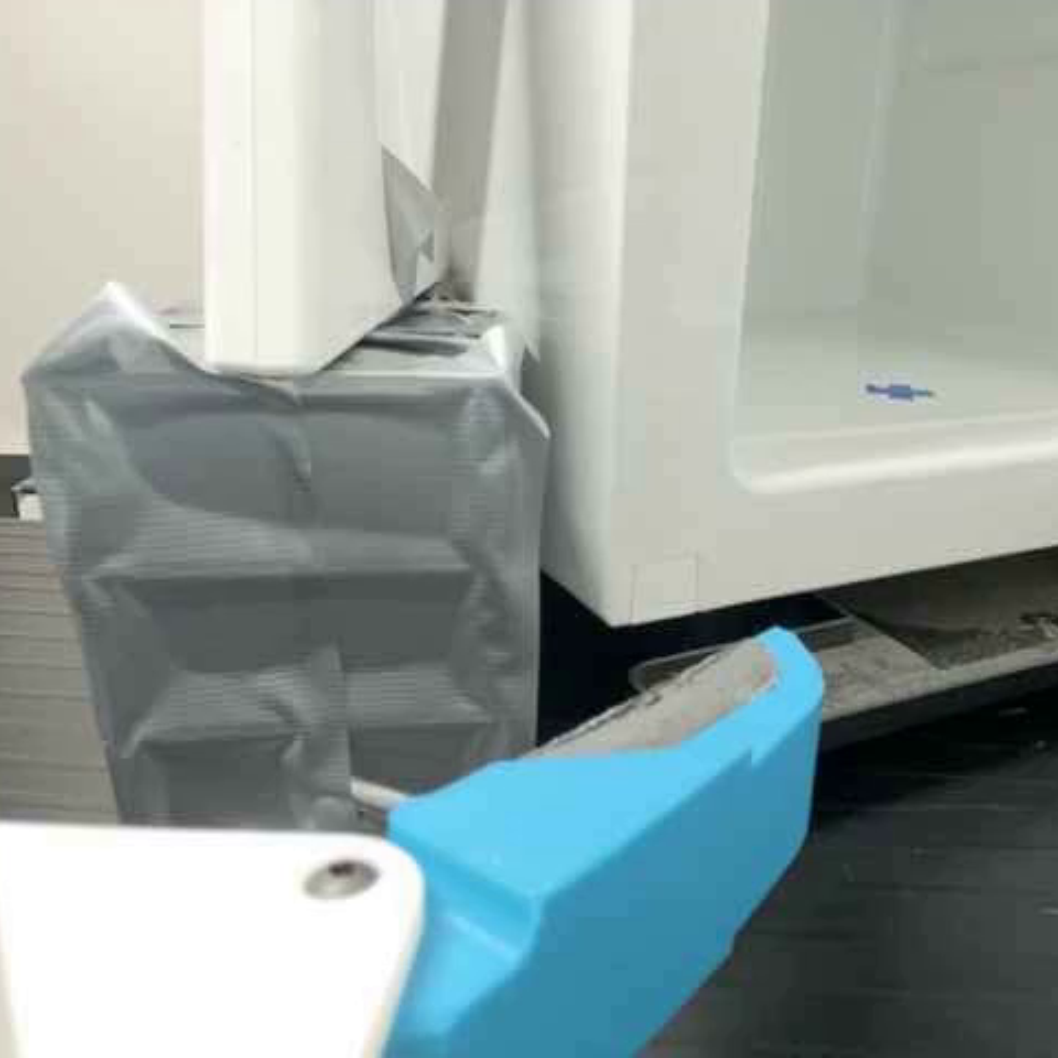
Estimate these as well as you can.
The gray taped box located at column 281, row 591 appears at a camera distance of 0.19 meters.
